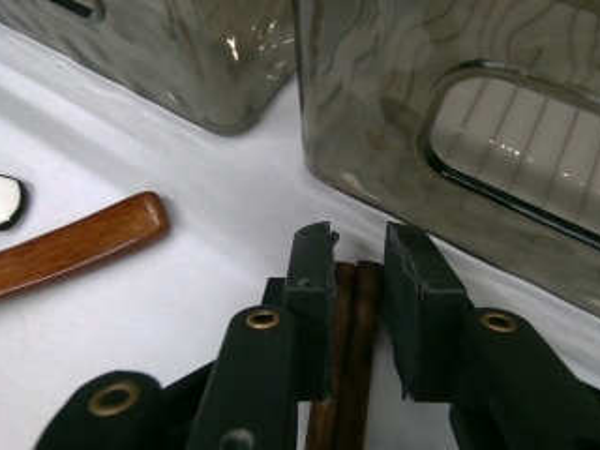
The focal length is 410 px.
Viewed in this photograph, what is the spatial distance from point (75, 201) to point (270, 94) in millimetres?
68

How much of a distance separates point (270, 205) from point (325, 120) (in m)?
0.033

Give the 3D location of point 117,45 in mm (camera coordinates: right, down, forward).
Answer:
(-52, -51, 117)

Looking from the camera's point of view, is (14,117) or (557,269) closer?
(557,269)

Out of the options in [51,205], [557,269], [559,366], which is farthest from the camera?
[51,205]

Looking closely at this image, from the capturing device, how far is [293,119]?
0.436ft

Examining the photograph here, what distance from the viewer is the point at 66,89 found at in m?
0.141

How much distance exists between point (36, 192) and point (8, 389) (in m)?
0.056

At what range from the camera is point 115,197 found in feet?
0.405

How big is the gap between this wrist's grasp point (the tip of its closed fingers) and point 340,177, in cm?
2.2

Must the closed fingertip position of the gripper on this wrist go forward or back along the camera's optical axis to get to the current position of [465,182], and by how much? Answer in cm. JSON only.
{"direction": "back", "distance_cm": 2.4}

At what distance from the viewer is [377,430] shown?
8.9cm

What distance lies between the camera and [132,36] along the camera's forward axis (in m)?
0.108

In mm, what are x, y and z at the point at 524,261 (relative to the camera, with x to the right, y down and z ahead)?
(57, 9, 101)

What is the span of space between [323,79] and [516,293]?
0.247 ft

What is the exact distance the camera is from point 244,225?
4.65 inches

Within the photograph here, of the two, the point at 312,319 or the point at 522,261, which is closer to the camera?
the point at 312,319

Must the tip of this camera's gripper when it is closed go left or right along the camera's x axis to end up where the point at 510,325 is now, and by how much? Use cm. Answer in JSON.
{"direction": "right", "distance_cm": 2.1}

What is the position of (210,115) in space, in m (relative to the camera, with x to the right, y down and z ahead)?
(-0.026, -0.033, 0.122)

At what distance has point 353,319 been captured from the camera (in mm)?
88

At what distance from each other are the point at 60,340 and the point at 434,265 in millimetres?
96

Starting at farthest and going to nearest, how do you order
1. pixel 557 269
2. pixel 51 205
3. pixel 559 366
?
pixel 51 205, pixel 557 269, pixel 559 366

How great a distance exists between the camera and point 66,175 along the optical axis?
128 mm

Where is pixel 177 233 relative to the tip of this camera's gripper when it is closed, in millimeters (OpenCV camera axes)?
(-49, -6, 6)

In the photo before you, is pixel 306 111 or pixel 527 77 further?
pixel 306 111

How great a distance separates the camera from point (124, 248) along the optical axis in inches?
4.38

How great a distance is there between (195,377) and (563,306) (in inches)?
3.75
